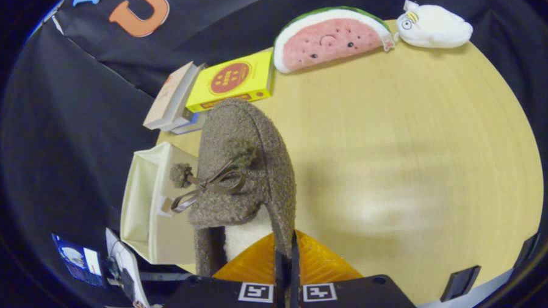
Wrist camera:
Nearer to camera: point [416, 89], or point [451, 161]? point [451, 161]
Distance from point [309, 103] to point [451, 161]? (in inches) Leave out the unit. 12.6
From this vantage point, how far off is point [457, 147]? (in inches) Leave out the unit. 8.7
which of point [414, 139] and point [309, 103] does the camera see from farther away point [309, 103]
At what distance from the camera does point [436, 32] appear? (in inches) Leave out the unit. 8.5
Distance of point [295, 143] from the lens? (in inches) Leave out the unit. 15.2
